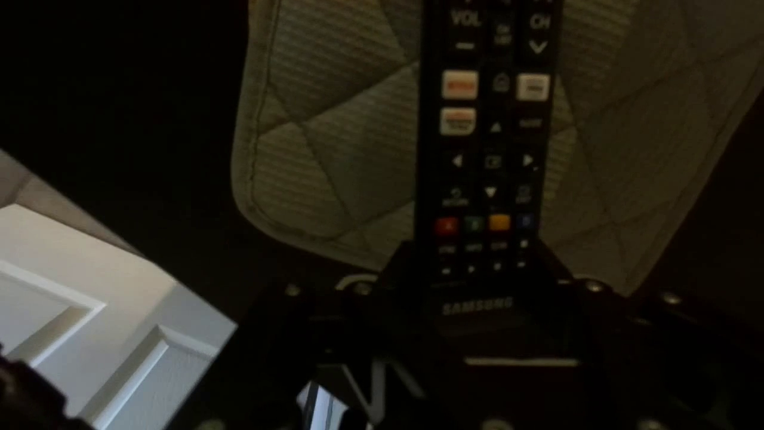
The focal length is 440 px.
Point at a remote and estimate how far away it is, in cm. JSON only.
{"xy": [489, 37], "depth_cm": 12.4}
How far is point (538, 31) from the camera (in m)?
0.13
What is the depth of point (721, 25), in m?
0.17
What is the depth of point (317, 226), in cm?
20.1
